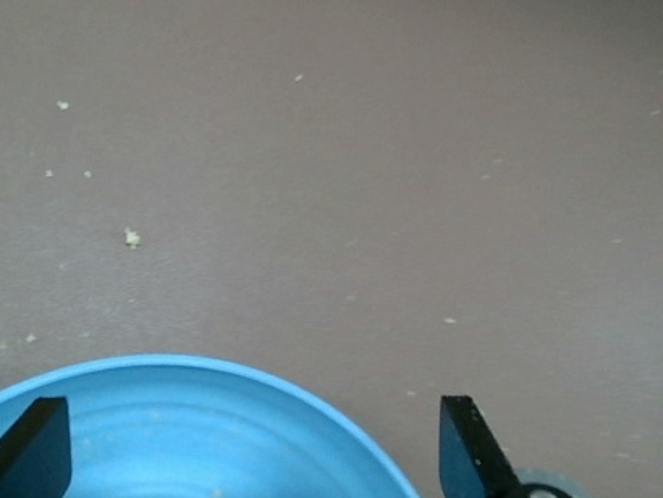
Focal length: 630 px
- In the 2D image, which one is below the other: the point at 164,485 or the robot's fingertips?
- the point at 164,485
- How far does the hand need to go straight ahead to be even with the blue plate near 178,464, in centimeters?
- 1.9 cm
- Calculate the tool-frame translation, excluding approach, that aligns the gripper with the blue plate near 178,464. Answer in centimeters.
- left: 2.5 cm / down: 2.7 cm
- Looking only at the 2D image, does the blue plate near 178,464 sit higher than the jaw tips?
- no
